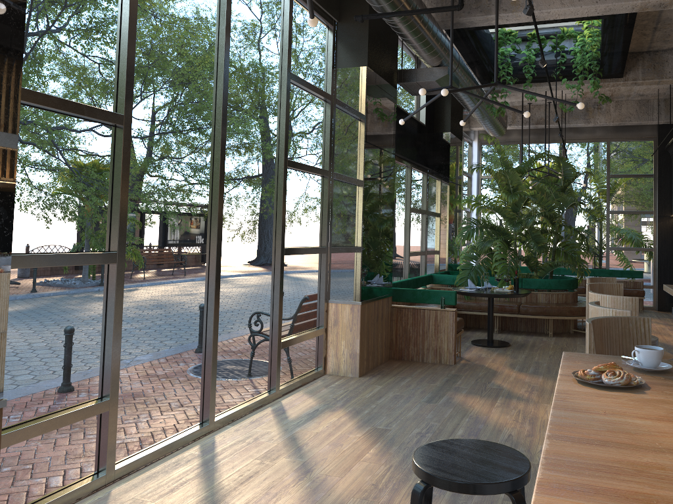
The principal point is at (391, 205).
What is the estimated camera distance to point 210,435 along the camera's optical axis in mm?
4221

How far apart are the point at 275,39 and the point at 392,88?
2037 millimetres

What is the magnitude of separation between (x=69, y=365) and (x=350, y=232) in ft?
10.9

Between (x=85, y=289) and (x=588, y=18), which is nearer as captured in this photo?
(x=85, y=289)

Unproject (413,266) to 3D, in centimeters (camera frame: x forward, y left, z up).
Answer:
(946, -34, -100)

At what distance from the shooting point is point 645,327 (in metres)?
2.77

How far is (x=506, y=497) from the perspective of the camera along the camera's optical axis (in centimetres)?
332

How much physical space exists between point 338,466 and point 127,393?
1.39 m

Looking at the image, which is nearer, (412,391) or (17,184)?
(17,184)

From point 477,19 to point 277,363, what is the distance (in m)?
4.32

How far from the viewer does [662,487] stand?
1.02 meters

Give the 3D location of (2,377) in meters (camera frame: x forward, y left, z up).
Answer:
(2.35, 1.57, -0.70)

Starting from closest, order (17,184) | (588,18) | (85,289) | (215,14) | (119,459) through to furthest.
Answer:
(17,184) < (85,289) < (119,459) < (215,14) < (588,18)

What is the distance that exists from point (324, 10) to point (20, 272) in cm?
408

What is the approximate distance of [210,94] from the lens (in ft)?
14.3

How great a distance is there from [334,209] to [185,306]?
2390 mm

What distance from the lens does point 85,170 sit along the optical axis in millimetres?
3270

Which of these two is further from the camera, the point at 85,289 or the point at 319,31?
the point at 319,31

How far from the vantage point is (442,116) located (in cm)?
1005

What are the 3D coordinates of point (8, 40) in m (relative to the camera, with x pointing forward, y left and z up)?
(2.36, 1.55, 0.67)

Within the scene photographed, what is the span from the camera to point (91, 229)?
10.9 feet

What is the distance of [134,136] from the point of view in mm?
3619

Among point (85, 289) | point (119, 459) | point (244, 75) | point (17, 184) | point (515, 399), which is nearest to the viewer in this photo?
point (17, 184)
